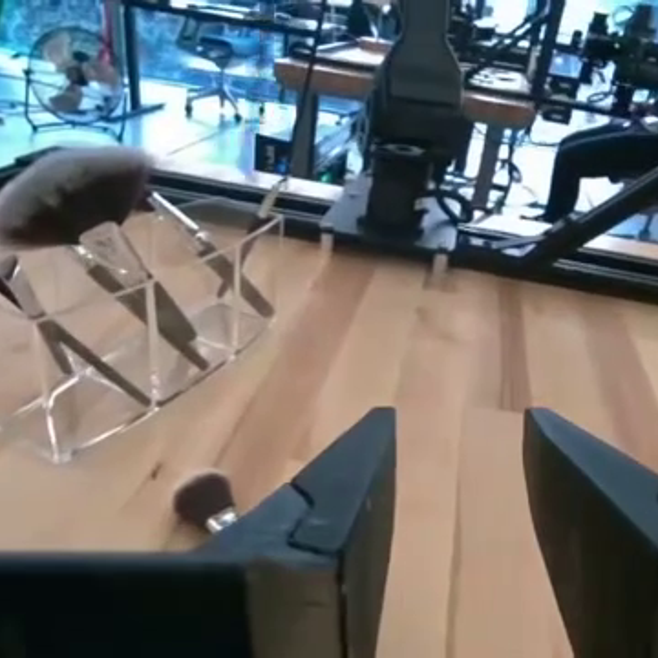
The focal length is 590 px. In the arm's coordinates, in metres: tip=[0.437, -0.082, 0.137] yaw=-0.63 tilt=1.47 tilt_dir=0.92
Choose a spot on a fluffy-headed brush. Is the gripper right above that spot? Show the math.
Fluffy-headed brush: at (70, 192)
Spot straight below the gripper: below the image
Gap right in the image ≈ -0.161 m
Gap up in the image ≈ 0.173 m
Image right, in the arm's axes = (cos(yaw), sin(yaw)) = (cos(-0.63), sin(-0.63)) = (0.808, -0.589)
Image up, in the arm's axes = (-sin(yaw), cos(yaw)) = (0.589, 0.808)
Move = gap right × image right + gap up × image up = -0.161 × (0.808, -0.589) + 0.173 × (0.589, 0.808) = (-0.028, 0.235) m
Target = tip + move = (0.437, -0.082) + (-0.028, 0.235) = (0.409, 0.153) m
Distance to move = √((-0.028)² + 0.235²) = 0.237 m
Lined up (within 0.02 m)? 0.237 ≥ 0.02, so no
